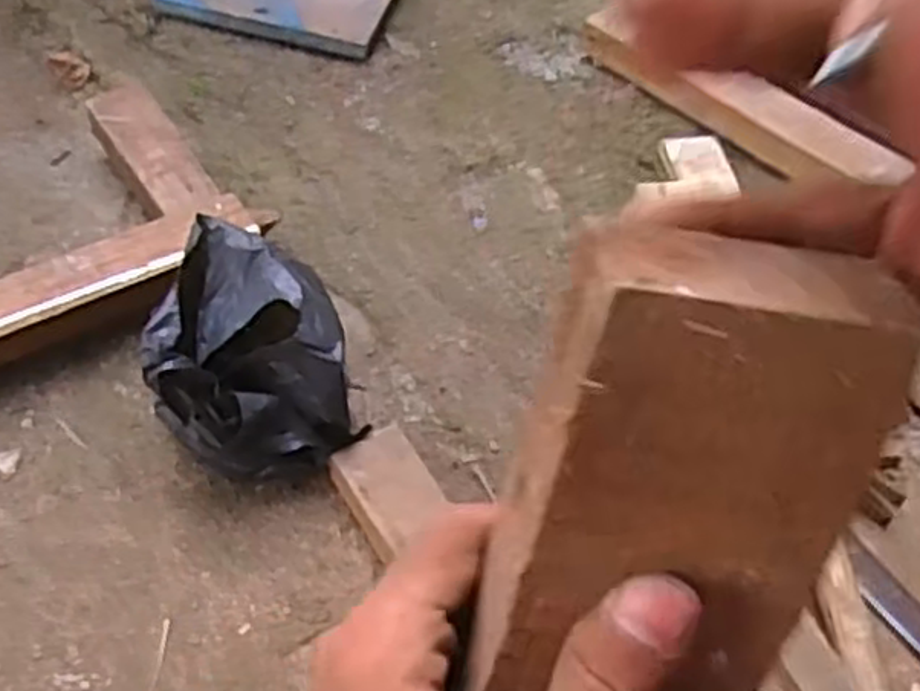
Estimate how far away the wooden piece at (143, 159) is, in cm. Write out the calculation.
Edge pixels: (105, 90), (188, 213)
Real span ≈ 14.1 cm
Span in the image = √((188 − 105)² + (213 − 90)²) = 148 px
Focal length ≈ 1010 px
Distance = focal length × real span ÷ span in the image = 1010 × 14.1 ÷ 148 = 96.2 cm
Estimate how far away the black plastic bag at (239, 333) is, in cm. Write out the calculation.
Edge pixels: (245, 229), (245, 484)
Real span ≈ 19.8 cm
Span in the image = 484 − 229 = 255 px
Distance = focal length × real span ÷ span in the image = 1010 × 19.8 ÷ 255 = 78.4 cm
